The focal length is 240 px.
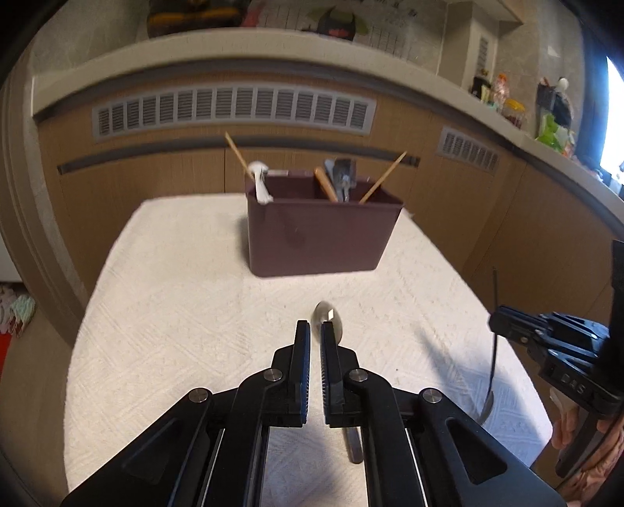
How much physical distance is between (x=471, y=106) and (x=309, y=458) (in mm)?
711

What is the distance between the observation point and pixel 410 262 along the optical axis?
366 mm

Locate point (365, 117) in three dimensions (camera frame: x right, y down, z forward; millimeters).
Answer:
(108, -300, 418)

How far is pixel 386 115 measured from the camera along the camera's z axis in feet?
1.381

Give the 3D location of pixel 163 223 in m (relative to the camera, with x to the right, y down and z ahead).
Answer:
(-0.250, -0.068, 0.343)

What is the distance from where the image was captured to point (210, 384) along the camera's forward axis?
178mm

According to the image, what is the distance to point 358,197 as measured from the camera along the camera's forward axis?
33.1 cm

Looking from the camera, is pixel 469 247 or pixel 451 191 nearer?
pixel 451 191

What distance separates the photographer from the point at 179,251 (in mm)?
300

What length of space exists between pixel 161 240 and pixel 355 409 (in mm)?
355

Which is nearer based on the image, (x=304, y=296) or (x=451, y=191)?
(x=304, y=296)

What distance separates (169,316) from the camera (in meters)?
0.220

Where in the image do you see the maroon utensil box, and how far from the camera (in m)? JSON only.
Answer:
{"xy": [319, 234], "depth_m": 0.267}

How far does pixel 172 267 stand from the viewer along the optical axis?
0.275 meters

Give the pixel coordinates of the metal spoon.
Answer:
[323,312]

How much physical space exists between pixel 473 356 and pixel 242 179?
1.636 feet

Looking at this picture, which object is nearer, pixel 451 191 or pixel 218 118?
pixel 218 118

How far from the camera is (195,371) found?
0.184 metres

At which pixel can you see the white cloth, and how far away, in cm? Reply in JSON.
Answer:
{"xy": [176, 312], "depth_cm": 22.7}

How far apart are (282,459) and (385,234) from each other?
27.2 centimetres
